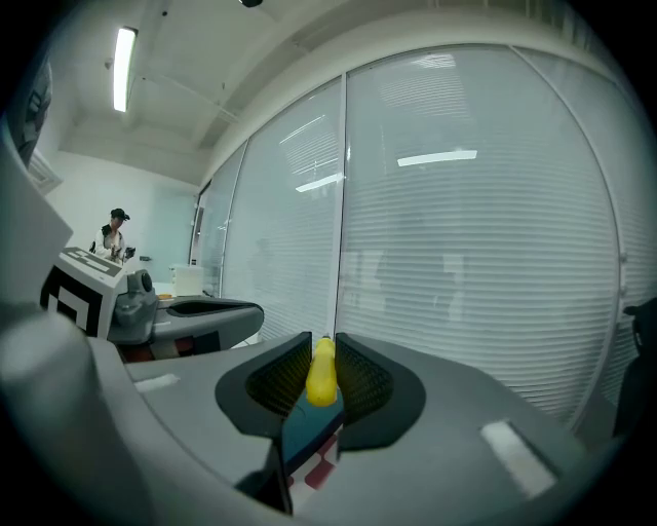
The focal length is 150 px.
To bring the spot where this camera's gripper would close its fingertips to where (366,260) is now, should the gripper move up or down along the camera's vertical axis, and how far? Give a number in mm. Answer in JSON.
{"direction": "up", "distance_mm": 51}

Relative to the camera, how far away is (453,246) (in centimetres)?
35.6

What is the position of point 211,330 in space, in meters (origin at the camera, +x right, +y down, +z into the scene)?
(-0.086, 0.052, 0.092)

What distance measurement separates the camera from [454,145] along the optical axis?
346 mm

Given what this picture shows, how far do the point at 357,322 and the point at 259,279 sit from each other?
58.5 centimetres

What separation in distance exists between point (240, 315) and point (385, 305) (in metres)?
0.426

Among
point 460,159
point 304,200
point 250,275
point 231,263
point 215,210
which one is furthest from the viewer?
point 215,210

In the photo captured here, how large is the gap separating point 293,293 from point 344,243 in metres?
0.314

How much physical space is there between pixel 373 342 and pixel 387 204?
47.1 cm

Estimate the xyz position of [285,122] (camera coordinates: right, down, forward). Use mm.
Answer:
(-307, -969, 866)

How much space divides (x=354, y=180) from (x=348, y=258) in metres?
0.295

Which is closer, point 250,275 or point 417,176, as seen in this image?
point 417,176

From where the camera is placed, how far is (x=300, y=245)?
25.91 inches

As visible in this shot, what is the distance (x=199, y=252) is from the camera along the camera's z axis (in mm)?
1691

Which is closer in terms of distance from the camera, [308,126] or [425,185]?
[425,185]

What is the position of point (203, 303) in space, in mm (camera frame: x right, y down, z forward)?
(-117, 41, 118)

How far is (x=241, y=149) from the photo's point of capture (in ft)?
4.154

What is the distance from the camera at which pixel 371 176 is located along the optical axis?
19.89 inches

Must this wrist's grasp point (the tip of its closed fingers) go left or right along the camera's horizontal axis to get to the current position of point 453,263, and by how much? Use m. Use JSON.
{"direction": "right", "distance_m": 0.341}

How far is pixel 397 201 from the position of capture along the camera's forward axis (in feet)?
1.479

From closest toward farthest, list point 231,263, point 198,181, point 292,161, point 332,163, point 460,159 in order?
point 460,159, point 332,163, point 292,161, point 231,263, point 198,181

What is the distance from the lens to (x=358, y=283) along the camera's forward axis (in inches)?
19.88

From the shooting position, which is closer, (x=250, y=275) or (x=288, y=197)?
(x=288, y=197)

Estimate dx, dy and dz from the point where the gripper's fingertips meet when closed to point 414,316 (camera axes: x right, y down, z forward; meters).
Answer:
(0.251, 0.112, 0.293)

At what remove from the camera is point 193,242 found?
231.1cm

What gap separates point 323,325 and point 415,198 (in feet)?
1.756

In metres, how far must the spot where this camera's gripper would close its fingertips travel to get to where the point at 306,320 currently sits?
0.544
